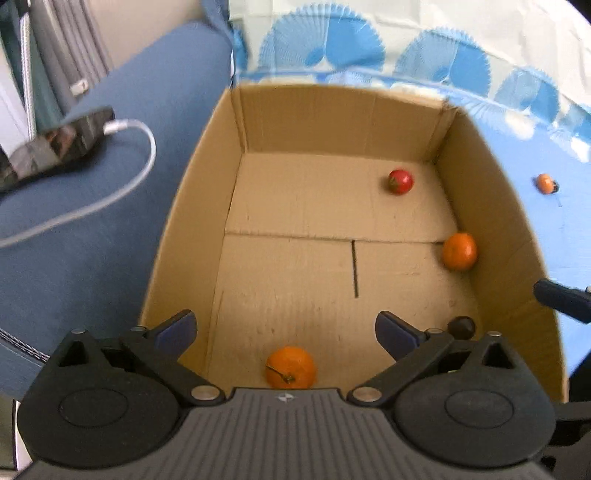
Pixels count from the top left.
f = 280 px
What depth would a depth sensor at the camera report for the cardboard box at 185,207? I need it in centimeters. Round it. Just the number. 19
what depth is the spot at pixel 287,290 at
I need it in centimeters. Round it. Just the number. 25
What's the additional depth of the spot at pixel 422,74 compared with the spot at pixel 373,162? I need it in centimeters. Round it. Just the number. 14
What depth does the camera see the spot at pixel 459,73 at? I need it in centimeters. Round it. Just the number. 46
